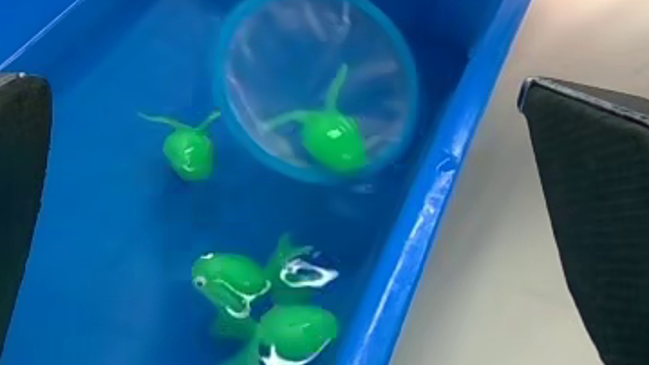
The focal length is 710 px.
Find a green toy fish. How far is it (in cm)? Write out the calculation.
Position in the image: (331, 136)
Edge pixels: (317, 110), (362, 168)
Span in pixels = √((362 - 317)² + (168 - 110)²) = 73 px
Actual span ≈ 2.6 cm
Distance from the camera = focal length × actual span / span in pixels = 710 × 2.6 / 73 = 25.3 cm
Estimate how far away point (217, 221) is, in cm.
24.5
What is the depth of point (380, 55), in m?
0.275
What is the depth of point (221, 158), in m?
0.269
